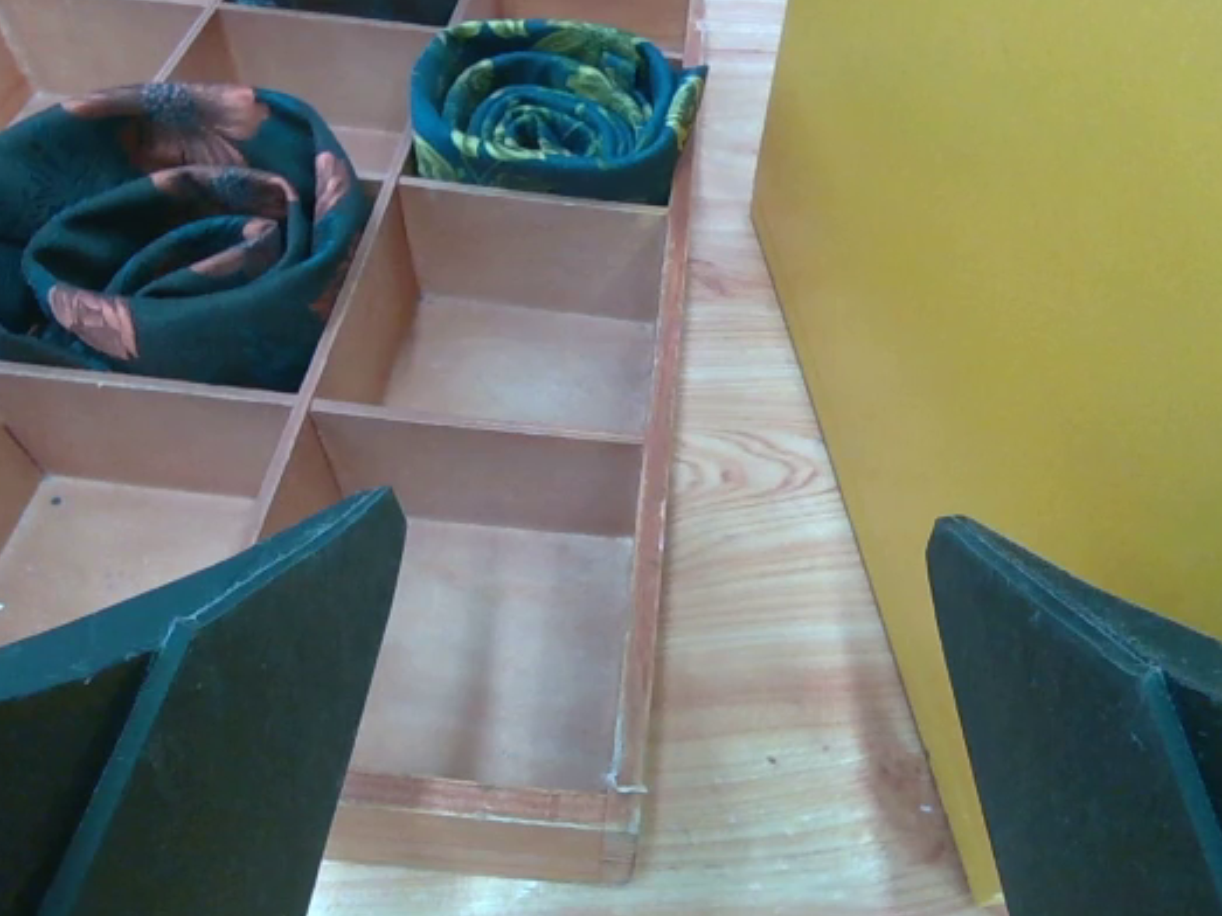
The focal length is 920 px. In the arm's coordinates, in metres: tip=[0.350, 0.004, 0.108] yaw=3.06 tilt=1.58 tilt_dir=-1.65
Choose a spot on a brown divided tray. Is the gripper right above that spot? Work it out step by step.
Brown divided tray: pixel (496, 361)
Spot straight below the gripper: (650, 649)
Error right in the image ≈ -0.052 m
Error up in the image ≈ 0.116 m
Image right, in the arm's axes = (cos(yaw), sin(yaw)) = (cos(3.06), sin(3.06)) = (-0.997, 0.082)
Image up, in the arm's axes = (-sin(yaw), cos(yaw)) = (-0.082, -0.997)
Move = error right * image right + error up * image up = -0.052 * (-0.997, 0.082) + 0.116 * (-0.082, -0.997) = (0.042, -0.120) m
Goal = tip + move = (0.350, 0.004) + (0.042, -0.120) = (0.392, -0.116) m
Length of the move = sqrt(0.042^2 + (-0.120)^2) = 0.127 m
Lined up (within 0.02 m)? 0.127 >= 0.02, so no
